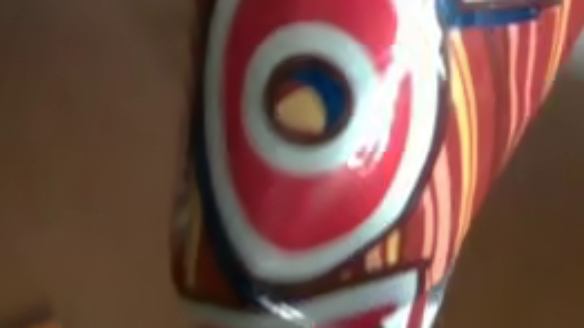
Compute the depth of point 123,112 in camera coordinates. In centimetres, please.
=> 51.7 centimetres
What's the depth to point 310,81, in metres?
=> 0.067 metres
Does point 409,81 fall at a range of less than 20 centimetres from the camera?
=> yes
